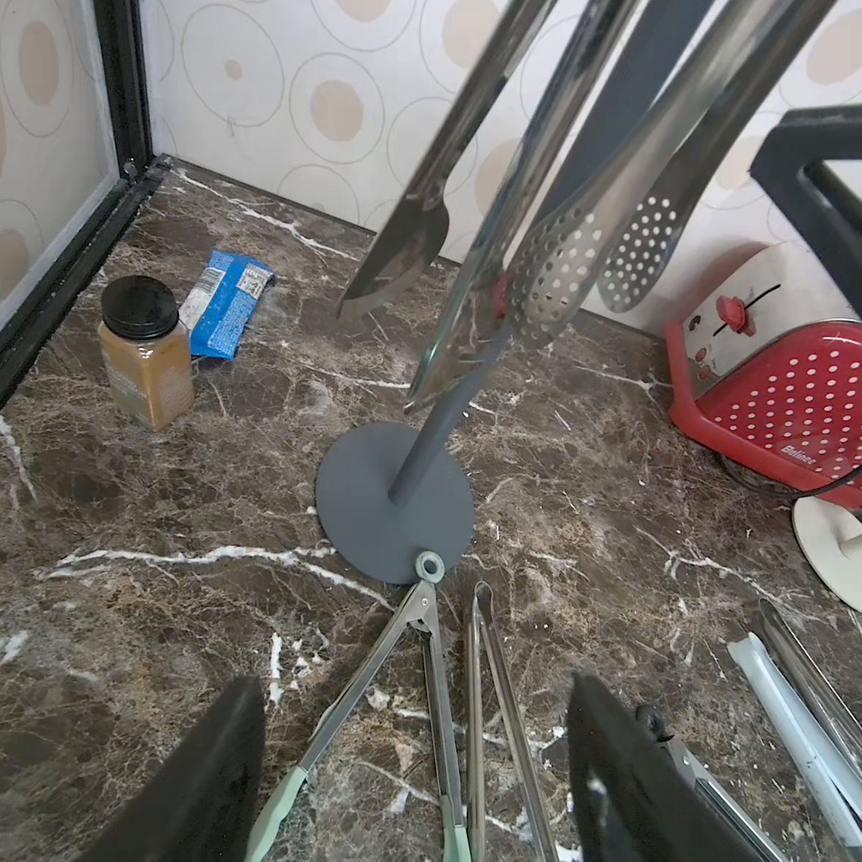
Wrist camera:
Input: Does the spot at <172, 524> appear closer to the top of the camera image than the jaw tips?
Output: Yes.
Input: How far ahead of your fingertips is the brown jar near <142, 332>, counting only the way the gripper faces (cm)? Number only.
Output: 23.3
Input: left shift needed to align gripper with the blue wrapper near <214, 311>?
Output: Yes.
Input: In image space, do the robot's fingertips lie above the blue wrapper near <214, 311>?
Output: No.
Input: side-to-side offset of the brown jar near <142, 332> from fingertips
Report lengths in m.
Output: 0.170 to the left
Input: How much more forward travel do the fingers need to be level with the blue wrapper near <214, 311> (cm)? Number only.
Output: 37.2
